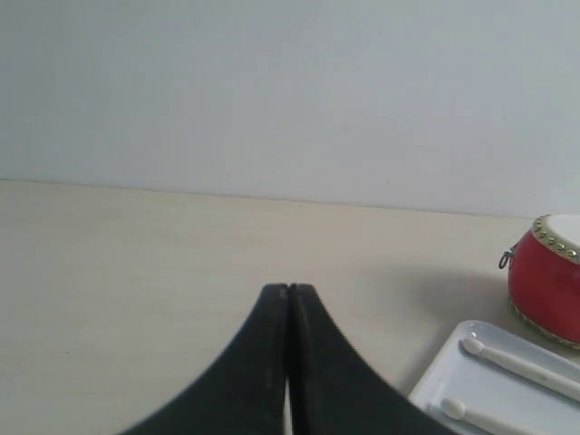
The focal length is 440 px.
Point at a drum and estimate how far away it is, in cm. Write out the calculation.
Pixel: (548, 290)
Edge pixels: (539, 217), (539, 330)
Size in the image = 330 - 217 = 113 px
Physical size: about 11.7 cm
Distance from the camera = focal length * physical size / size in the image = 440 * 11.7 / 113 = 45.6 cm
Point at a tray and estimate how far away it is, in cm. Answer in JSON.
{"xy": [521, 399], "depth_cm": 38.3}
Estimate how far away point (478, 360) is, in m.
0.421
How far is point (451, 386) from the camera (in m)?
0.386
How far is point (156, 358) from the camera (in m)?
0.376
